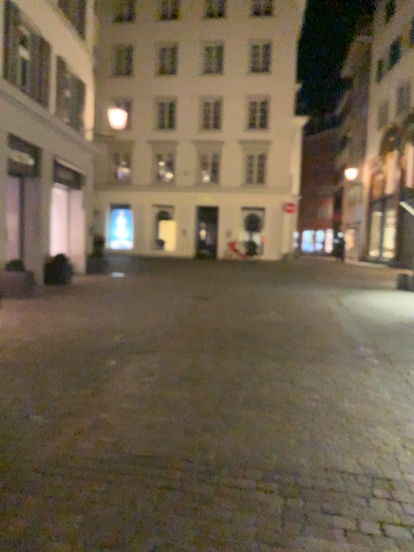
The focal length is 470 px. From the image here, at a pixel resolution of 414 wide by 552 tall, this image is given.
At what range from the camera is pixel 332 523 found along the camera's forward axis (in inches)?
90.7

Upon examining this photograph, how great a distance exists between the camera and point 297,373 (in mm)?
4656

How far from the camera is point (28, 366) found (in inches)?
180

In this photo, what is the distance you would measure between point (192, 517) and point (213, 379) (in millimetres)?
2103

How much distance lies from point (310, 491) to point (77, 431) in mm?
1602

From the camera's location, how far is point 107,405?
3697mm

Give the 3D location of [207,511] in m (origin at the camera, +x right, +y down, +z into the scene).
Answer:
(0.00, 1.21, 2.34)

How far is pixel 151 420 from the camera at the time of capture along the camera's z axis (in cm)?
343

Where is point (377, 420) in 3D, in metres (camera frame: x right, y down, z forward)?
(1.33, 1.17, 3.63)

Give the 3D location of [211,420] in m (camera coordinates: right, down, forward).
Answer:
(0.04, 1.11, 3.45)

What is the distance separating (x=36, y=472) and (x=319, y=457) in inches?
67.6

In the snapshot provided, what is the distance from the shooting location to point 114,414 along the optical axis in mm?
3529

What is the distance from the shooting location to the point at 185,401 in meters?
3.82

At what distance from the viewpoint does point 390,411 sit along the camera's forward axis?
12.5 feet

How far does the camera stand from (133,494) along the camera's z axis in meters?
2.47
